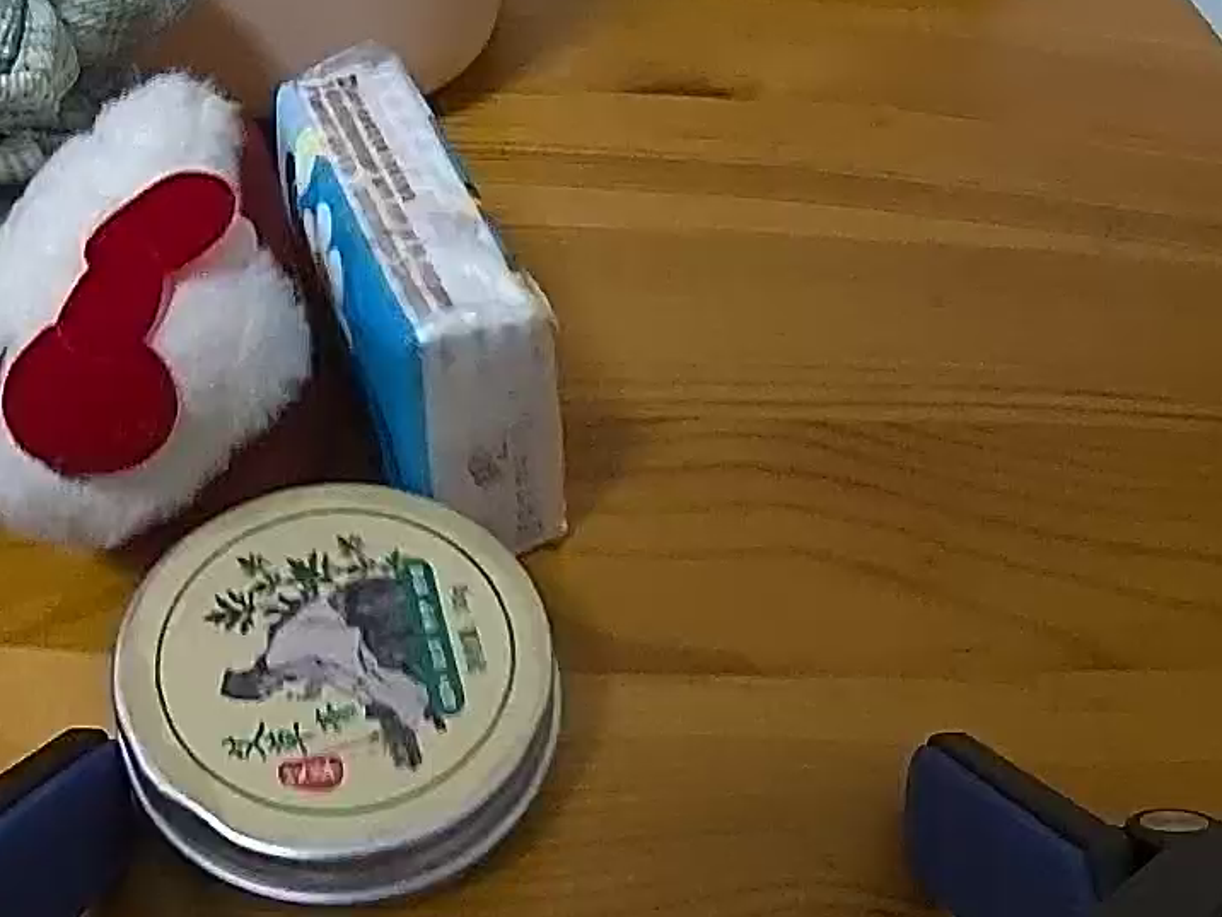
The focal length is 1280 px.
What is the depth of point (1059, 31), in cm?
30.1
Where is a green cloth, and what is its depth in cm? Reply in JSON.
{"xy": [33, 46], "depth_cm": 16.9}
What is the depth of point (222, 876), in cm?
13.5
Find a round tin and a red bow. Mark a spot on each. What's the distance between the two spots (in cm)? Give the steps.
Round tin: at (340, 682), depth ≈ 13.1 cm
Red bow: at (127, 328), depth ≈ 14.0 cm
Difference in the image plane ≈ 4.6 cm
Depth difference = 14.0 − 13.1 = 0.9 cm
Straight-line distance = √(difference in the image plane² + depth difference²) = √(4.6² + 0.9²) = 4.7 cm
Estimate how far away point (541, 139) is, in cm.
25.7
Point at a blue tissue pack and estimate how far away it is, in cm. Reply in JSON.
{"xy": [434, 277], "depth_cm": 15.3}
